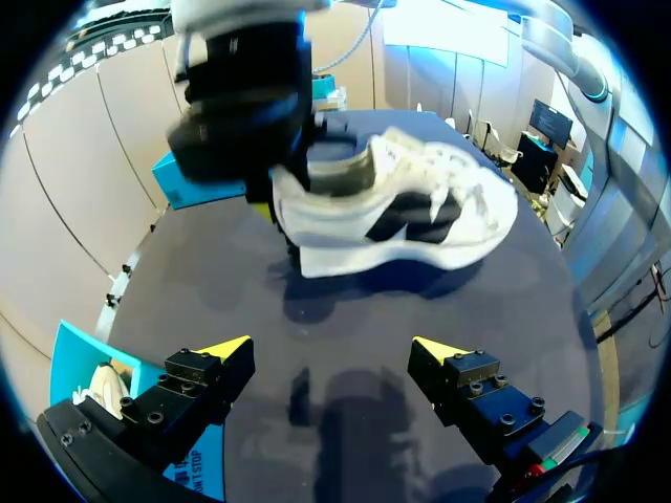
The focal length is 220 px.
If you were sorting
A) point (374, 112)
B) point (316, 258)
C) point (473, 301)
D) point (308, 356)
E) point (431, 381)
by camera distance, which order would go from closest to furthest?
point (431, 381)
point (316, 258)
point (308, 356)
point (473, 301)
point (374, 112)

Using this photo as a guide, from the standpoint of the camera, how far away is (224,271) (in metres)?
0.34

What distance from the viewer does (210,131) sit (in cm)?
7.0

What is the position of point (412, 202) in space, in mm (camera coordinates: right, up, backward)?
(66, 45, -174)

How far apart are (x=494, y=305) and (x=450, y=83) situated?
224.3cm

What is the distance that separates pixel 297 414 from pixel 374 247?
0.664ft

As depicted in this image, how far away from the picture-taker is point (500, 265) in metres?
0.30

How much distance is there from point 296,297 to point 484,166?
0.62m

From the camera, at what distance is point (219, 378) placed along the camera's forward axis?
6.5 centimetres

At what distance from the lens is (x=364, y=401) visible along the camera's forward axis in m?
0.21

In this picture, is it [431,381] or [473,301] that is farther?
[473,301]

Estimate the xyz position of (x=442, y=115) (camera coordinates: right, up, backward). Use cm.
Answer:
(108.5, 140.0, -167.9)

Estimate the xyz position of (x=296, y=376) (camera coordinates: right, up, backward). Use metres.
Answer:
(-0.044, -0.140, -0.231)

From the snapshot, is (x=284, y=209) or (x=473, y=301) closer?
(x=284, y=209)

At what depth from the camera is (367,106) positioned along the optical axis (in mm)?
1931

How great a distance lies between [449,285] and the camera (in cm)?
28.8

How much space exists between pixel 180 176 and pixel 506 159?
2301 millimetres

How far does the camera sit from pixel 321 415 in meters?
0.20

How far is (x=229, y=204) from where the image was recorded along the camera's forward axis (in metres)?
0.46

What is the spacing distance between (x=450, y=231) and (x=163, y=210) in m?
2.50

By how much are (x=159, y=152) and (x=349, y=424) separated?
2.57m

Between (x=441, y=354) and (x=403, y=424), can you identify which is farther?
(x=403, y=424)

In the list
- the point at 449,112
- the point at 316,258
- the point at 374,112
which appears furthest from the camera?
the point at 449,112
